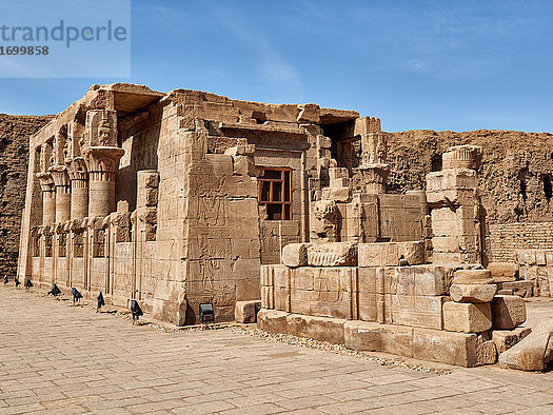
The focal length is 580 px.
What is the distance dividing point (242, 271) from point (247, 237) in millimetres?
620

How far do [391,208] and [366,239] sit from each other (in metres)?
1.29

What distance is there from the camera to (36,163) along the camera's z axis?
77.3 feet

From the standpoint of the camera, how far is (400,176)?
38.4m

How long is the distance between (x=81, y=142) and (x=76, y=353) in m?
11.8

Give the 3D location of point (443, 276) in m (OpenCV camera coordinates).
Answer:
(1.94, 0.80, 6.66)

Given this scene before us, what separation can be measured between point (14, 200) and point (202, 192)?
75.3 feet

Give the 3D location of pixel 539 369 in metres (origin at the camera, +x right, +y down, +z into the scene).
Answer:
(2.71, 1.66, 5.89)

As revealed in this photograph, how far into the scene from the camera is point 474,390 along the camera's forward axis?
5.25 meters

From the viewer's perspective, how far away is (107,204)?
17.1m

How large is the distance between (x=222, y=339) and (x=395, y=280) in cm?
284

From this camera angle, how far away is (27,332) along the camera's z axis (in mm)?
9588

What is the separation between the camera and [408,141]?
39.1 meters

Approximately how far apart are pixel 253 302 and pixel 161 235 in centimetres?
224

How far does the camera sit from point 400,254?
289 inches

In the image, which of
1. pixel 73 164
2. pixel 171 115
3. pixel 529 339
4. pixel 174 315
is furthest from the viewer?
pixel 73 164

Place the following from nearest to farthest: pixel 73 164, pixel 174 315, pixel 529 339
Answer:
pixel 529 339 < pixel 174 315 < pixel 73 164

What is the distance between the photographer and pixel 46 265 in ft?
65.7

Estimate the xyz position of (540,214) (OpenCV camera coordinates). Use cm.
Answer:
(1726, 45, 3736)

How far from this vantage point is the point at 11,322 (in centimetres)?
1089

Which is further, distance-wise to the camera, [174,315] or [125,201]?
[125,201]

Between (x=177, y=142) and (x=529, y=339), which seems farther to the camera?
(x=177, y=142)
